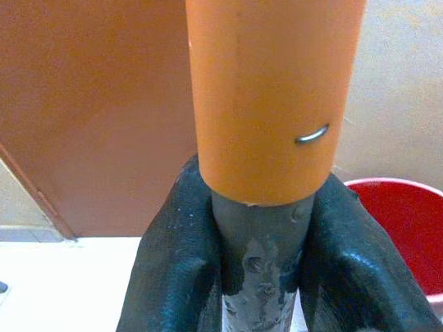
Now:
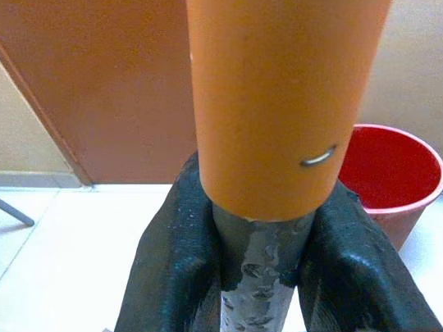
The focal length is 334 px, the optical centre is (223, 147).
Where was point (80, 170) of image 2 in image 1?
[61, 224]
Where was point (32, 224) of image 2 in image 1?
[5, 289]
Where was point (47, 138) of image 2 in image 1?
[21, 190]
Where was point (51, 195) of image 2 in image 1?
[29, 250]
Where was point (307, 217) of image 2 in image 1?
on the gripper
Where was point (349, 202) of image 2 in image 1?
on the gripper
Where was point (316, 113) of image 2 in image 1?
moved
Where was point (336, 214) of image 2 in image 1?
on the gripper
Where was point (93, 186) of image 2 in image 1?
[76, 240]
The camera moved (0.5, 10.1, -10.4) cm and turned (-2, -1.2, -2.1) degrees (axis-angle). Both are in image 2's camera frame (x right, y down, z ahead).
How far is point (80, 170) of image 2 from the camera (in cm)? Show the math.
In image 1: (61, 224)
Lens distortion: small
Corrected for the turn = (61, 224) rotated by (2, 1.2, 2.1) degrees = (68, 205)
Disparity in y = 205 - 170 = 35 px
Pixels from centre = 205 - 147 = 58 px
Depth = (focal length × move down - pixels from centre × move ahead) / disparity = (334 × 10.1 - 58 × (-10.4)) / 35 = (3373.4 - (-603.2)) / 35 = 3976.6 / 35 = 113.6 cm
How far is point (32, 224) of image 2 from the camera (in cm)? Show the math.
In image 1: (5, 289)
Lens distortion: small
Corrected for the turn = (5, 289) rotated by (2, 1.2, 2.1) degrees = (13, 266)
Disparity in y = 266 - 224 = 42 px
Pixels from centre = 266 - 147 = 119 px
Depth = (focal length × move down - pixels from centre × move ahead) / disparity = (334 × 10.1 - 119 × (-10.4)) / 42 = (3373.4 - (-1237.6)) / 42 = 4611 / 42 = 109.8 cm
